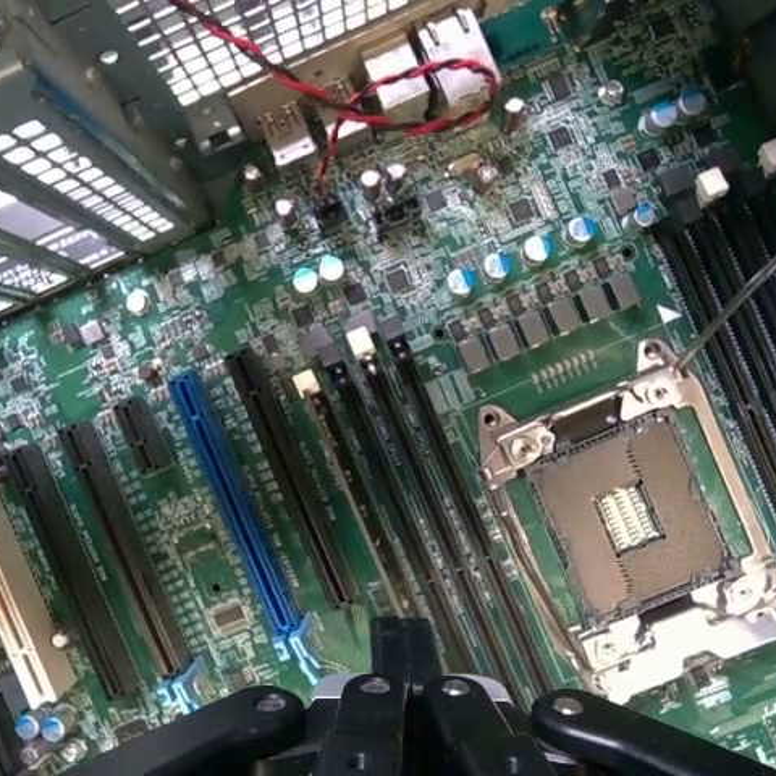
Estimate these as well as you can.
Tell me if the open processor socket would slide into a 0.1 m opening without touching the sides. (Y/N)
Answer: Y
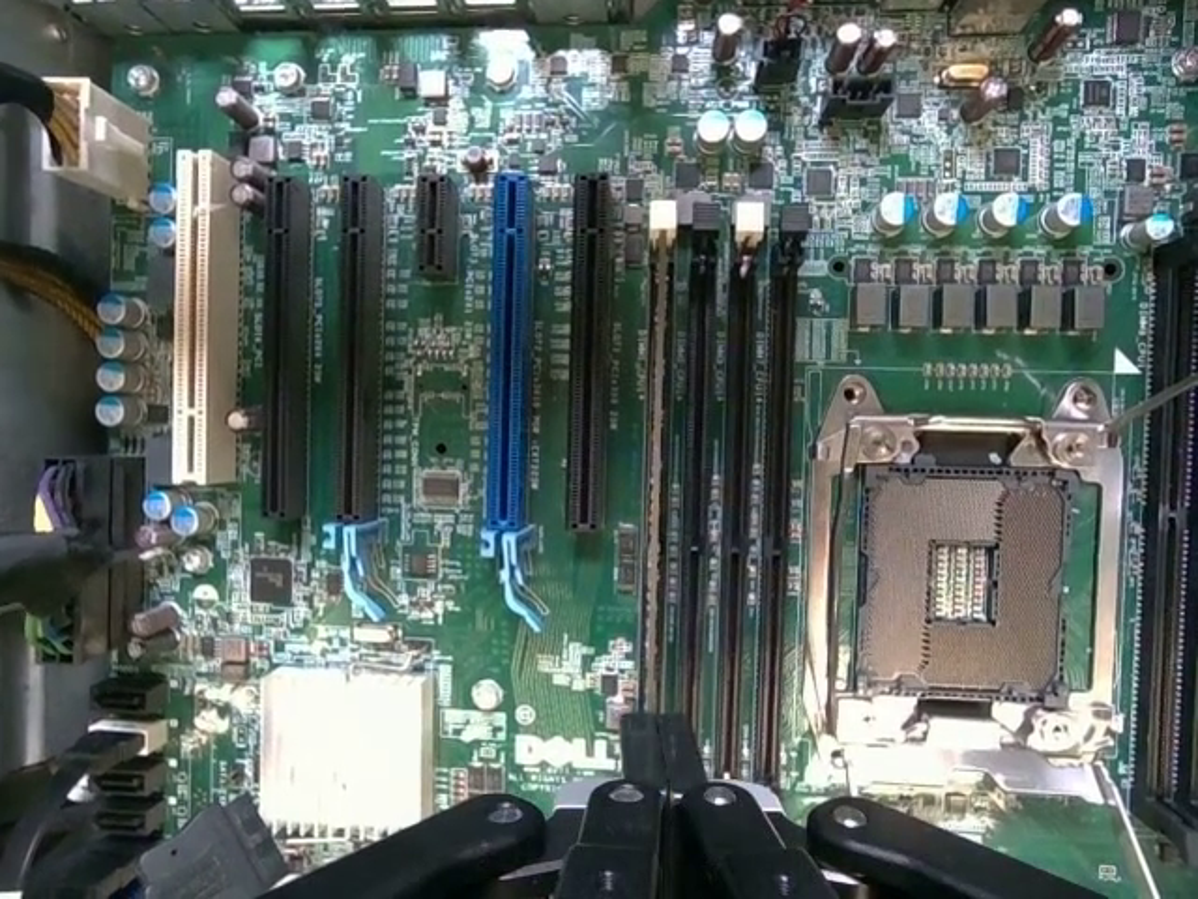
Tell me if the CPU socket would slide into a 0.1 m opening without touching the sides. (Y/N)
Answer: Y
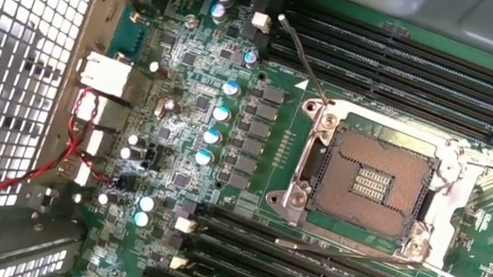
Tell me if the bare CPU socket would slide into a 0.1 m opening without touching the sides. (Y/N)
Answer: Y
